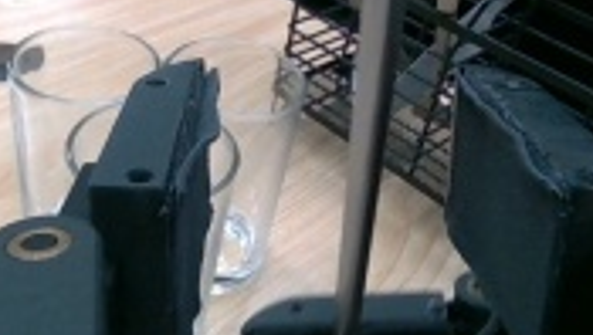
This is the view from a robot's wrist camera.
Operator: Compute the depth of the surface at (557, 177) in camera coordinates. No need to be exact.
Robot: 0.08 m
Operator: Find the distance between the surface at (42, 140) and the surface at (242, 279). No need to be exact.
Robot: 0.12 m
Operator: Measure the straight-line distance from the surface at (205, 52) to the surface at (299, 269). No need to be exact.
Robot: 0.13 m
Operator: Which of the surface at (503, 170) and the surface at (42, 140) is the camera farther from?
Robot: The surface at (42, 140)
Operator: Is it the surface at (205, 52) or the surface at (89, 5) that's closer to the camera?
Robot: The surface at (205, 52)
